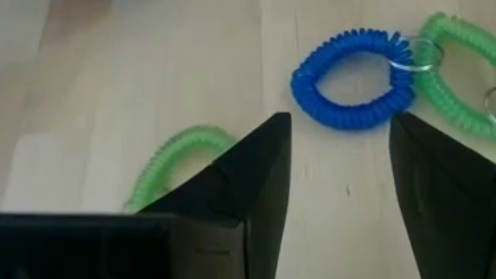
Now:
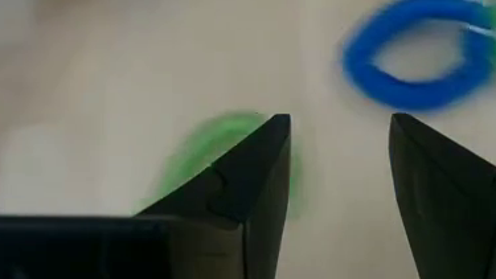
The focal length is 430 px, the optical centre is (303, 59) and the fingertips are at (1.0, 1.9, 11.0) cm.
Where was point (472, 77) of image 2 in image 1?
[395, 103]
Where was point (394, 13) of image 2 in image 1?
[336, 45]
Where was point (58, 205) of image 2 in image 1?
[55, 203]
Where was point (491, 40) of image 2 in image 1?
[410, 70]
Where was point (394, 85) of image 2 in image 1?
[332, 108]
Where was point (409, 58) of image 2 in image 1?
[344, 85]
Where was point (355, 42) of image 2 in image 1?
[301, 70]
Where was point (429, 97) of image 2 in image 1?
[357, 119]
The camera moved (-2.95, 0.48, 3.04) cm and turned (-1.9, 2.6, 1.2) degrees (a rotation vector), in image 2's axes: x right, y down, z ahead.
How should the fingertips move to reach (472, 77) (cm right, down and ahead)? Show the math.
Same point in image 1: (395, 103)
Lens distortion: small
Corrected for the turn = (395, 103) rotated by (1.9, -2.6, -1.2) degrees = (375, 87)
Shift in x = 375 - 472 = -97 px
Pixels from centre = 375 - 303 = 72 px
Depth = (focal length * move right - pixels from centre * move ahead) / shift = (430 * (-2.95) - 72 * 3.04) / (-97) = (-1268.5 - 218.88) / (-97) = -1487.38 / (-97) = 15.3 cm
Right of the camera = (x - centre x) * depth / focal length = (472 - 303) * 15.3 / 430 = 6.0 cm
Down from the camera = (y - centre y) * depth / focal length = (77 - 59) * 15.3 / 430 = 0.6 cm
From the fingertips = (right, down, depth) - fingertips = (6.0, 0.6, 15.3) - (1.0, 1.9, 11.0) = (5.0, -1.3, 4.3) cm
Between the fingers? no
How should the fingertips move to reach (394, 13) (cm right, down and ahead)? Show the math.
Same point in image 1: (336, 45)
Lens distortion: small
Corrected for the turn = (336, 45) rotated by (1.9, -2.6, -1.2) degrees = (316, 30)
Shift in x = 316 - 394 = -78 px
Pixels from centre = 316 - 303 = 13 px
Depth = (focal length * move right - pixels from centre * move ahead) / shift = (430 * (-2.95) - 13 * 3.04) / (-78) = (-1268.5 - 39.52) / (-78) = -1308.02 / (-78) = 16.8 cm
Right of the camera = (x - centre x) * depth / focal length = (394 - 303) * 16.8 / 430 = 3.6 cm
Down from the camera = (y - centre y) * depth / focal length = (13 - 59) * 16.8 / 430 = -1.8 cm
From the fingertips = (right, down, depth) - fingertips = (3.6, -1.8, 16.8) - (1.0, 1.9, 11.0) = (2.6, -3.7, 5.8) cm
Between the fingers? no
